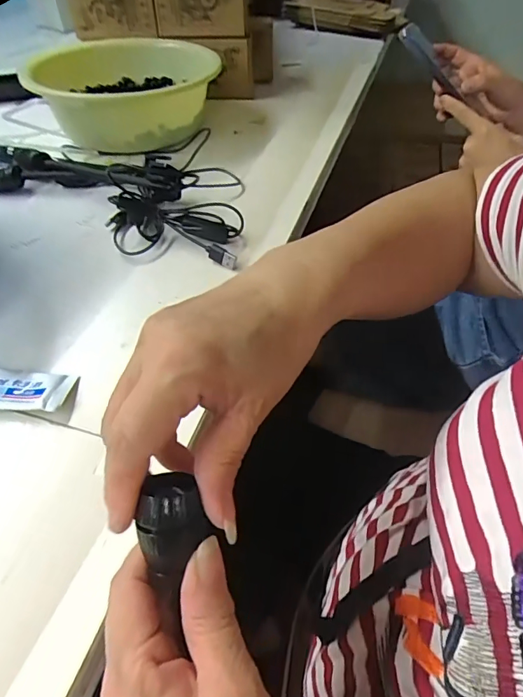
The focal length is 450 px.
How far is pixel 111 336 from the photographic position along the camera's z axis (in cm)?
35.5

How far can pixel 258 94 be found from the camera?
0.732m

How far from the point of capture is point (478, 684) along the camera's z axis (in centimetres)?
17.3

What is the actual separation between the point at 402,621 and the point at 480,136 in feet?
1.654

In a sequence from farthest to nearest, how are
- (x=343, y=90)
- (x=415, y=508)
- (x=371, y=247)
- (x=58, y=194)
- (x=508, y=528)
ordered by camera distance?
(x=343, y=90)
(x=58, y=194)
(x=415, y=508)
(x=371, y=247)
(x=508, y=528)

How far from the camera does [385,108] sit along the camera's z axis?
1.023 meters

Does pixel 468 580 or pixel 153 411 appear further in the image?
pixel 468 580

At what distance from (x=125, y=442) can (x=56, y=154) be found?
46.4cm

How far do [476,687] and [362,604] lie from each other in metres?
0.085

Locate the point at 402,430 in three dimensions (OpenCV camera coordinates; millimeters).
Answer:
(213, 125, 680)

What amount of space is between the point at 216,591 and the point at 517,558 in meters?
0.122

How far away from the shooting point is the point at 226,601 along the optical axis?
0.181 meters

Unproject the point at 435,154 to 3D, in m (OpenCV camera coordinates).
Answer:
(0.433, -0.483, 1.119)

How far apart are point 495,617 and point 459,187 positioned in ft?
0.846

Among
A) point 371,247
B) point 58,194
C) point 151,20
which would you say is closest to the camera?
point 371,247

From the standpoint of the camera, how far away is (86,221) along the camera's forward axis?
462 mm

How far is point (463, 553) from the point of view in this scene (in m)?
0.201

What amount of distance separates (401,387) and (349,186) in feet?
2.177

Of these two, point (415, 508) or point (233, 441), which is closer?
point (233, 441)

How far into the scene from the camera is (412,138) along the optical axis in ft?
3.823

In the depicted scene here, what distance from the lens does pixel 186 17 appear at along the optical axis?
0.623 m

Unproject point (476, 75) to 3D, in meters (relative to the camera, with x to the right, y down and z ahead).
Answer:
(0.265, -0.337, 0.556)
